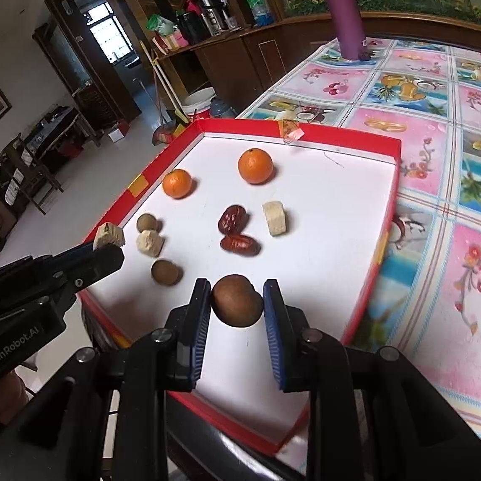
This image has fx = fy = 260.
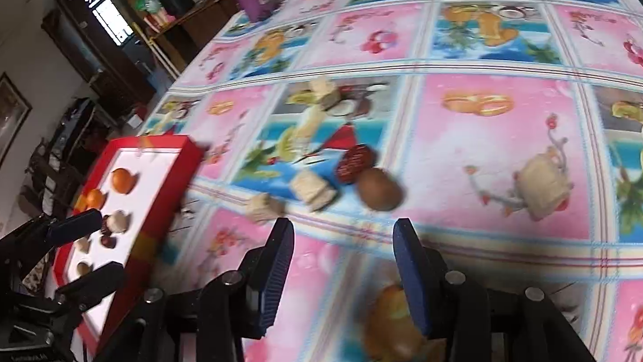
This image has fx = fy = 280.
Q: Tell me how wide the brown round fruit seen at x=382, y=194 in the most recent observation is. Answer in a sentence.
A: The real width of the brown round fruit seen at x=382, y=194 in the most recent observation is roughly 23 mm.
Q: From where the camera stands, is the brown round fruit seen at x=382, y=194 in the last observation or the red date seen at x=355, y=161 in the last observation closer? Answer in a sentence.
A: Of the two, the brown round fruit seen at x=382, y=194 in the last observation and the red date seen at x=355, y=161 in the last observation, the one nearest the camera is the brown round fruit.
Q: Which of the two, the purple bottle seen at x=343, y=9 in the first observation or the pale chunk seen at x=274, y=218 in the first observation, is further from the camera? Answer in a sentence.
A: Of the purple bottle seen at x=343, y=9 in the first observation and the pale chunk seen at x=274, y=218 in the first observation, the more remote from the camera is the purple bottle.
